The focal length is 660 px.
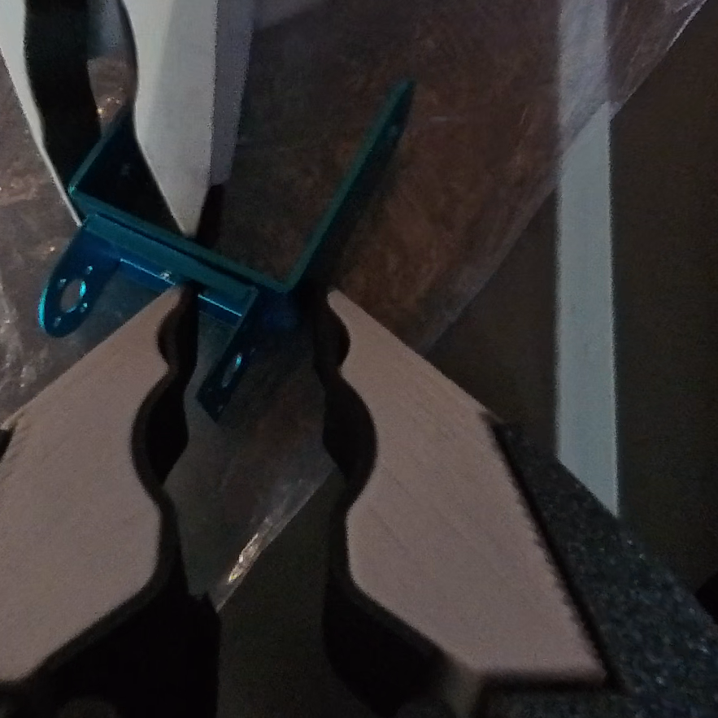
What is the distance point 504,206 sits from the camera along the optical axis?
17.0 centimetres

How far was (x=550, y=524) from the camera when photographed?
3.28 inches

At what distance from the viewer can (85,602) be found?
0.066m

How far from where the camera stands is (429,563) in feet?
0.249

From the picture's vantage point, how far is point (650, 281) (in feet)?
0.543

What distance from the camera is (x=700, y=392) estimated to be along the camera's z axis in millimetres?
158

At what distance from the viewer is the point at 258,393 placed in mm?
151

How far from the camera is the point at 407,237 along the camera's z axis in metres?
0.165

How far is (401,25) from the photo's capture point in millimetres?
185
